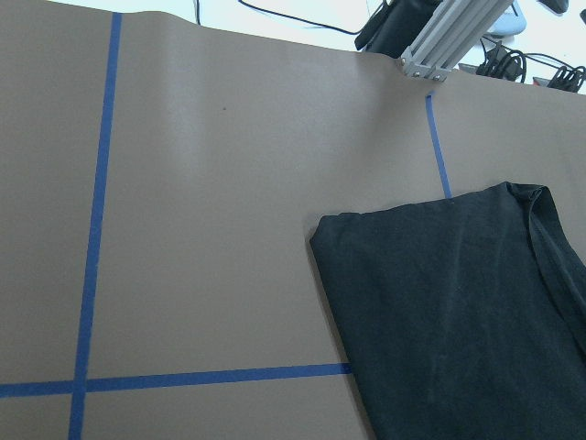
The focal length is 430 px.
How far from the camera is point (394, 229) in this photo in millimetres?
476

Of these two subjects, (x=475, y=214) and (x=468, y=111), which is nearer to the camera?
(x=475, y=214)

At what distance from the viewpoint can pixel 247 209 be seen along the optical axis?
0.442 metres

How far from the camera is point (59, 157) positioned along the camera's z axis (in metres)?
0.403

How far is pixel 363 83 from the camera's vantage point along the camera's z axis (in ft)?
1.832

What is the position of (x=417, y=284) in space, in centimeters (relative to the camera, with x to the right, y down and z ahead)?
(13.2, 6.6, 45.5)

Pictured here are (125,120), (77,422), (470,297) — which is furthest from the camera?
(470,297)

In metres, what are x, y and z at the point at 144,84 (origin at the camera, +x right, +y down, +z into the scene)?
(-0.161, -0.149, 0.460)

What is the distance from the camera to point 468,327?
0.454 metres

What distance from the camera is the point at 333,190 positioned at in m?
0.483

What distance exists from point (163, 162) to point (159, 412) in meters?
0.234

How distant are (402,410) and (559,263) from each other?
28.7 cm

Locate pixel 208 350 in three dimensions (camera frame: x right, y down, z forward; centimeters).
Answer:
(-7.6, 11.4, 37.8)

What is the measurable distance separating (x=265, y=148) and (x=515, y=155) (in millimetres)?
360

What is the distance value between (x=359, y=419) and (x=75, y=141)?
1.241ft

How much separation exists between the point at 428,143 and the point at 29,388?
49.8 cm

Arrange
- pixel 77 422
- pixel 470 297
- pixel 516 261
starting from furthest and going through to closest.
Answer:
pixel 516 261
pixel 470 297
pixel 77 422

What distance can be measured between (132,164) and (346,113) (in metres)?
0.263

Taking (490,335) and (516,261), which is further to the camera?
(516,261)

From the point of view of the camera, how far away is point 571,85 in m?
0.795

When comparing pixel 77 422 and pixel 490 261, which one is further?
pixel 490 261

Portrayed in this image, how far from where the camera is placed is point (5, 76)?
0.416 meters

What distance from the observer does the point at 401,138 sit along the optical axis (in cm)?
54.2
